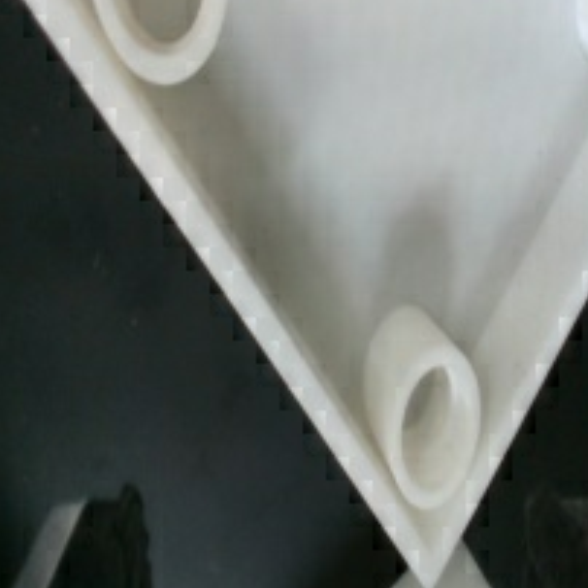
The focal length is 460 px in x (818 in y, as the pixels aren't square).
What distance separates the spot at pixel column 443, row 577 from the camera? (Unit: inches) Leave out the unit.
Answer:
6.9
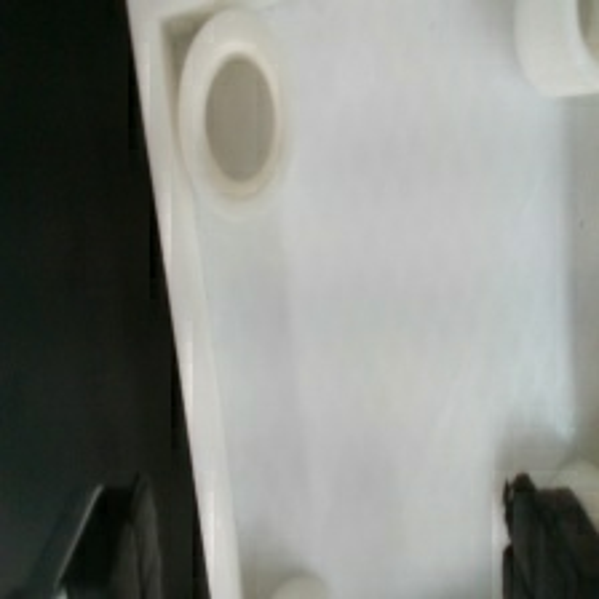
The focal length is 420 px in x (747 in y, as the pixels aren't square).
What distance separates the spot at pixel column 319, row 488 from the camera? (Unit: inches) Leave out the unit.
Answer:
6.3
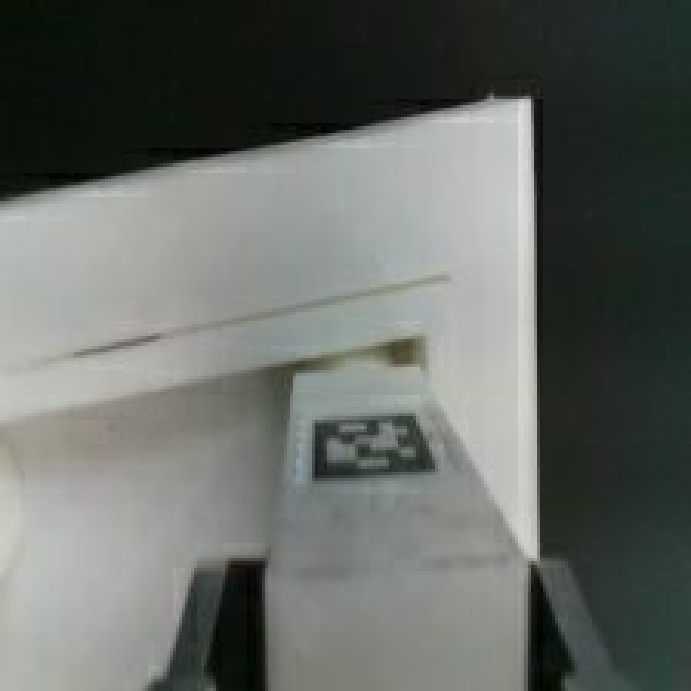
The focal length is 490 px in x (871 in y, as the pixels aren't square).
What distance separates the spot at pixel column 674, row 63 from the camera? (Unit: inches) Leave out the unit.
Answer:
5.4
